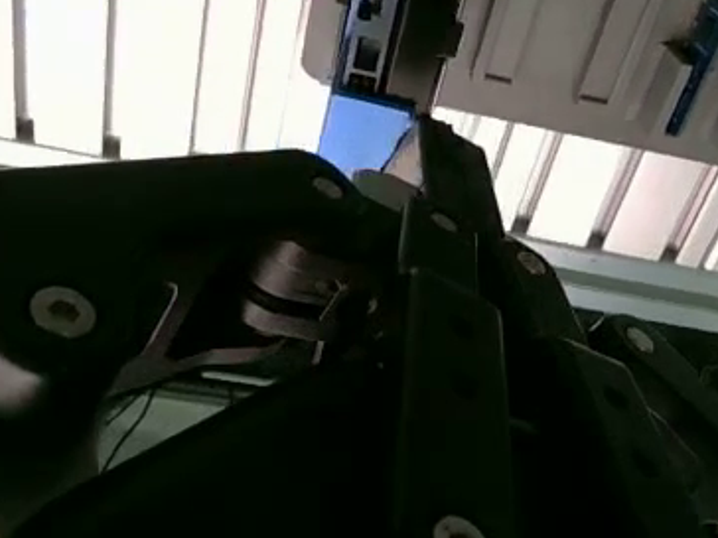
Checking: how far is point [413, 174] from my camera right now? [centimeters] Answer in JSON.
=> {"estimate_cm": 15.1}
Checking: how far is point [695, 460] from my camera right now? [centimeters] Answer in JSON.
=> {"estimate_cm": 10.8}
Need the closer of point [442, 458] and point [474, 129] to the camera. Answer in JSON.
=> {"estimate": "point [442, 458]"}
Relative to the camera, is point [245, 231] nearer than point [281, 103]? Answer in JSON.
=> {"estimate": true}
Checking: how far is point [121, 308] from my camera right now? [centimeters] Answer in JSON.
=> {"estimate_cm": 8.2}
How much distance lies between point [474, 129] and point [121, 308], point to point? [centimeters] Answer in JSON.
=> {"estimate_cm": 28.9}
